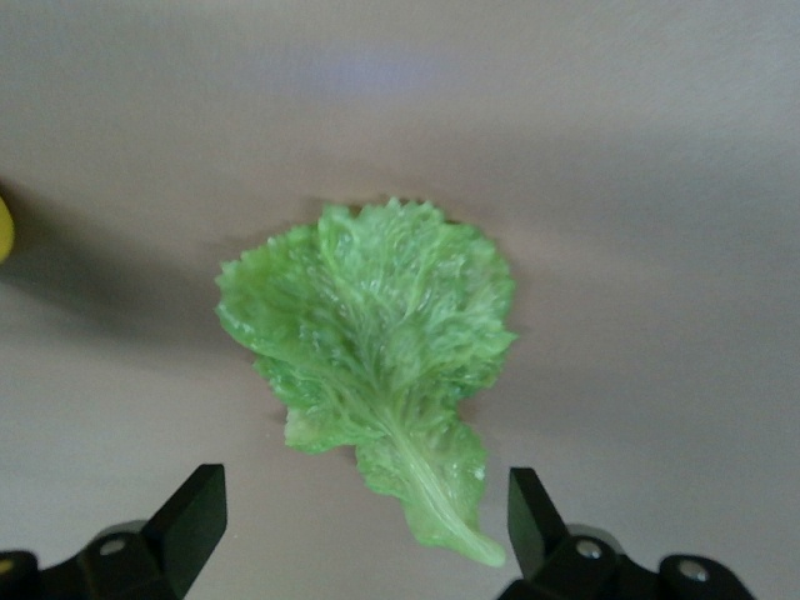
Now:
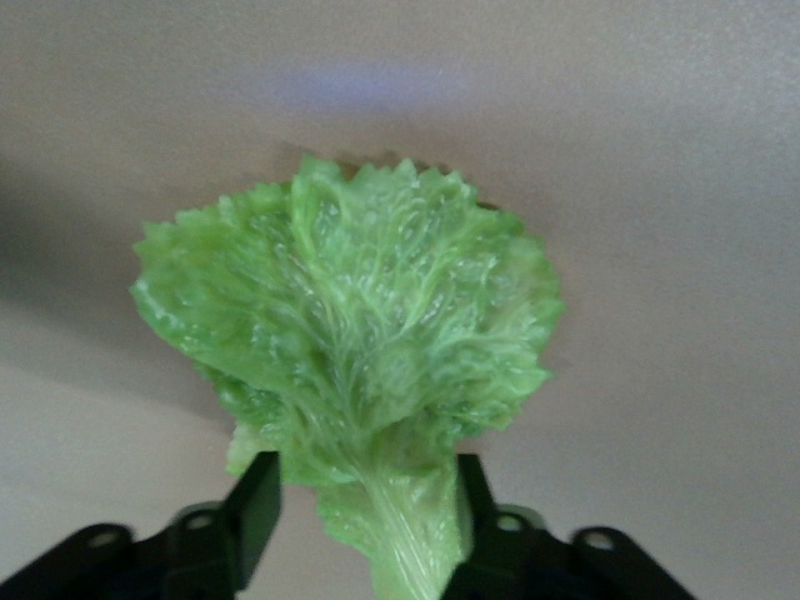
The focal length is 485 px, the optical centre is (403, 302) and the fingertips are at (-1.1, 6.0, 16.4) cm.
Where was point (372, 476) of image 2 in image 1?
[397, 429]
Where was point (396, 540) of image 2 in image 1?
[421, 476]
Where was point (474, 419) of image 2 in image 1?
[468, 381]
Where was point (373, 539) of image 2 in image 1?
[403, 483]
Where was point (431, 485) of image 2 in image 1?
[442, 436]
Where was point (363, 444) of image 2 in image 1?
[386, 405]
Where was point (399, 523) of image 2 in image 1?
[421, 463]
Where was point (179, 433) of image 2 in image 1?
[243, 425]
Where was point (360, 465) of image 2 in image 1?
[387, 422]
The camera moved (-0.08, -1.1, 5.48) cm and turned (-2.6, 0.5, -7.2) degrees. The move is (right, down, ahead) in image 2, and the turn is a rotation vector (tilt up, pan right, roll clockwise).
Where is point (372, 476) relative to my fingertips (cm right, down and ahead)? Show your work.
Same point in image 1: (397, 429)
Lens distortion: small
With the camera's turn undone = (397, 429) rotated by (2.6, -0.5, 7.2) degrees = (379, 404)
Disparity in y = 404 − 476 = -72 px
Pixels from centre = 404 − 302 = 102 px
Depth = (focal length × move down − pixels from centre × move ahead) / disparity = (485 × (-1.1) − 102 × 5.48) / (-72) = (-533.5 − 558.96) / (-72) = -1092.46 / (-72) = 15.2 cm
Right of the camera = (x − centre x) × depth / focal length = (372 − 403) × 15.2 / 485 = -1.0 cm
Down from the camera = (y − centre y) × depth / focal length = (476 − 302) × 15.2 / 485 = 5.5 cm
Offset = (right, down, depth) − fingertips = (-1.0, 5.5, 15.2) − (-1.1, 6.0, 16.4) = (0.1, -0.5, -1.2) cm
Is that point where the fingertips would close? yes
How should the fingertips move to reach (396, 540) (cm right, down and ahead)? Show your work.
Same point in image 1: (421, 476)
Lens distortion: small
With the camera's turn undone = (421, 476) rotated by (2.6, -0.5, 7.2) degrees = (396, 452)
Disparity in y = 452 − 540 = -88 px
Pixels from centre = 452 − 302 = 150 px
Depth = (focal length × move down − pixels from centre × move ahead) / disparity = (485 × (-1.1) − 150 × 5.48) / (-88) = (-533.5 − 822) / (-88) = -1355.5 / (-88) = 15.4 cm
Right of the camera = (x − centre x) × depth / focal length = (396 − 403) × 15.4 / 485 = -0.2 cm
Down from the camera = (y − centre y) × depth / focal length = (540 − 302) × 15.4 / 485 = 7.6 cm
Offset = (right, down, depth) − fingertips = (-0.2, 7.6, 15.4) − (-1.1, 6.0, 16.4) = (0.9, 1.6, -1.0) cm
Is that point where the fingertips would close? maybe
